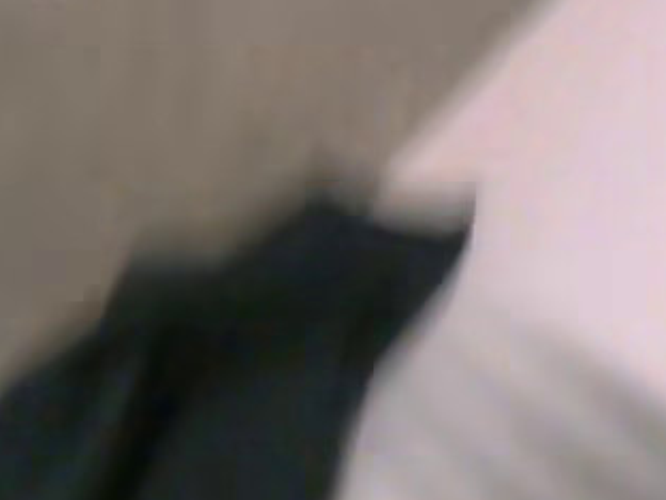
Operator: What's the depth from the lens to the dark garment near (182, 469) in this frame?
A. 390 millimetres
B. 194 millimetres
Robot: A
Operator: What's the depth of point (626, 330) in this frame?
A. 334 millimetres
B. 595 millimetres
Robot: A
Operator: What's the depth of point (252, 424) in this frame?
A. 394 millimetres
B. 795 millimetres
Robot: A
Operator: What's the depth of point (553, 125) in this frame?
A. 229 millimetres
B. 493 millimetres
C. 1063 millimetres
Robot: B
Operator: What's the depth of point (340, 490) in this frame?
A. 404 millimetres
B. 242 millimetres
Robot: A
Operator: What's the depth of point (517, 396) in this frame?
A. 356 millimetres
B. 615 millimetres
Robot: A
